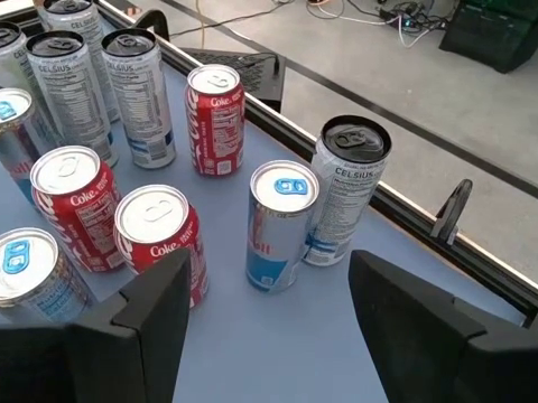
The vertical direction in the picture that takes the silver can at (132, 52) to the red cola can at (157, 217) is down.
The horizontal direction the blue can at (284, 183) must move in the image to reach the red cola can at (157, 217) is left.
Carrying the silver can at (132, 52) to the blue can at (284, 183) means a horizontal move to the right in the frame.
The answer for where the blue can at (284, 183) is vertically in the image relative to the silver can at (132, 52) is down.
